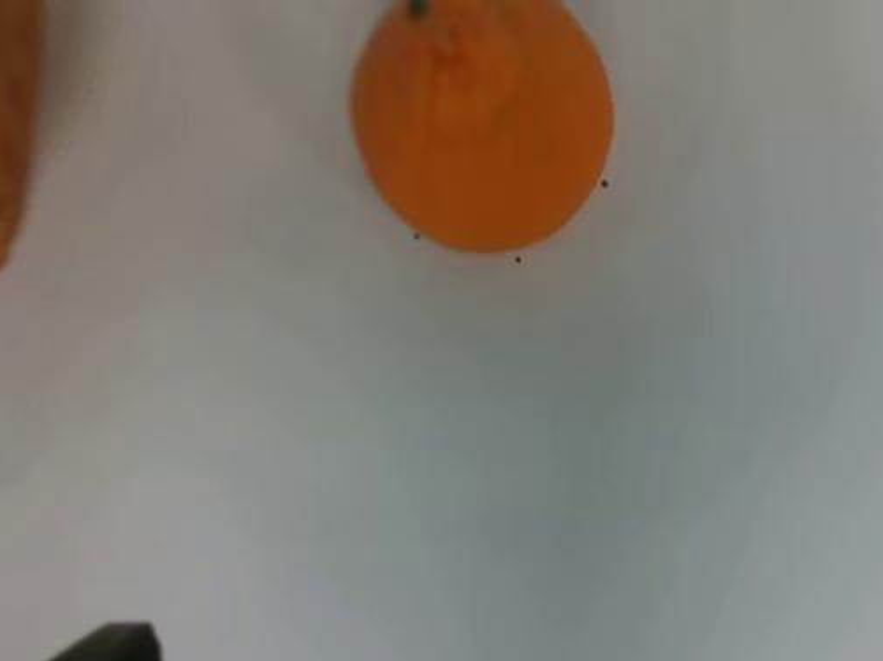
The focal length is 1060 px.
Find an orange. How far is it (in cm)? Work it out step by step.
Position in the image: (484, 115)
Endpoints: (354, 126), (612, 126)
Apparent span = 612 - 354 = 258 px
True span ≈ 8.2 cm
Distance from the camera = focal length * true span / apparent span = 1060 * 8.2 / 258 = 33.7 cm
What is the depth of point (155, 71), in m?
0.386
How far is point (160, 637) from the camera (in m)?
0.367
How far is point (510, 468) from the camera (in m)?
0.361
